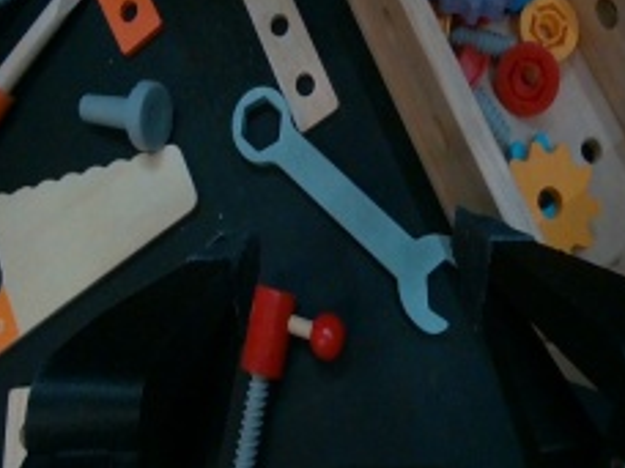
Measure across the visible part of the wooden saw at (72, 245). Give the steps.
Physical size ≈ 6.2 cm
Edges: (31, 189), (96, 277)
Apparent size = √((96 − 31)² + (277 − 189)²) = 109 px
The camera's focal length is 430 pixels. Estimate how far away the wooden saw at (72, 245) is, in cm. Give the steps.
Depth = focal length × physical size ÷ apparent size = 430 × 6.2 ÷ 109 = 24.5 cm
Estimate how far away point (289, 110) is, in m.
0.266
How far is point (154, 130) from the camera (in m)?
0.256
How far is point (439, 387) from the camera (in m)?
0.240
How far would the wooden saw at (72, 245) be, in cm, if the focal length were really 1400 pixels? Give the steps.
Depth = focal length × physical size ÷ apparent size = 1400 × 6.2 ÷ 109 = 79.6 cm
